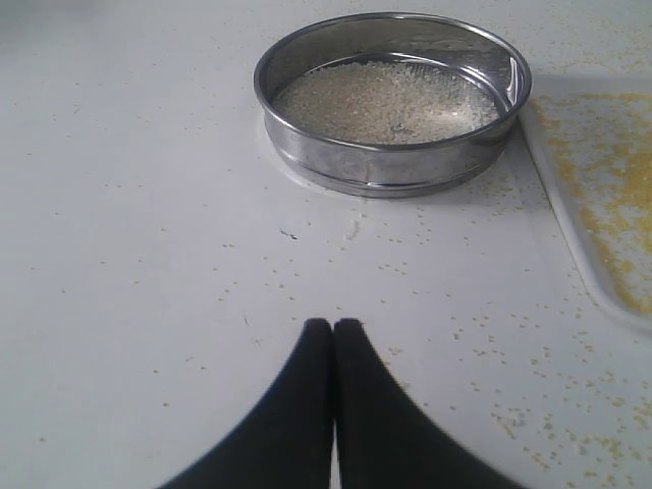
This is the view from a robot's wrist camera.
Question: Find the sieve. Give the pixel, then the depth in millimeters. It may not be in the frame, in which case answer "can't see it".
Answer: (392, 102), 433 mm

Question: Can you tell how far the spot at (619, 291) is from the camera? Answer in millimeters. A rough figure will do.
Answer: 291

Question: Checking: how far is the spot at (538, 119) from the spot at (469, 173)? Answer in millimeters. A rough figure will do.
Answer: 104

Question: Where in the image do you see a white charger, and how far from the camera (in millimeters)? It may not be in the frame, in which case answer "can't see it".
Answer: can't see it

